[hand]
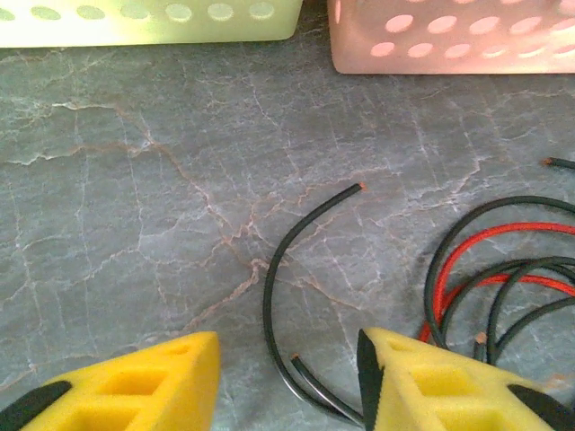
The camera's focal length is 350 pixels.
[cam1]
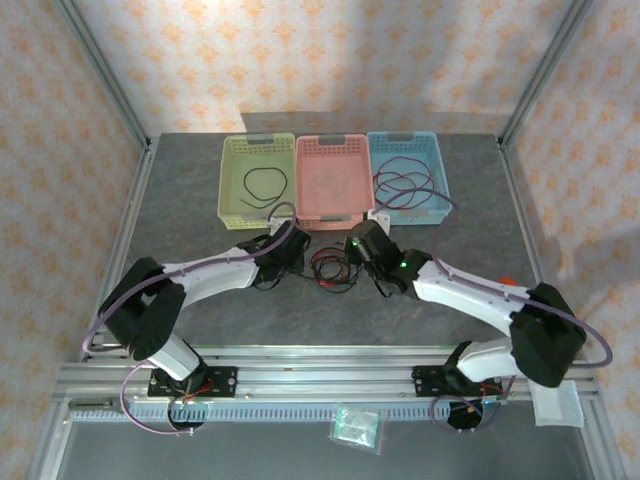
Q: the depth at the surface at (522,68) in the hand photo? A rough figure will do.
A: 6 inches
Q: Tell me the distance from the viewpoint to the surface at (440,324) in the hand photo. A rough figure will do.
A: 5 inches
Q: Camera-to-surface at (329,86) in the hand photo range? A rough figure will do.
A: 6 inches
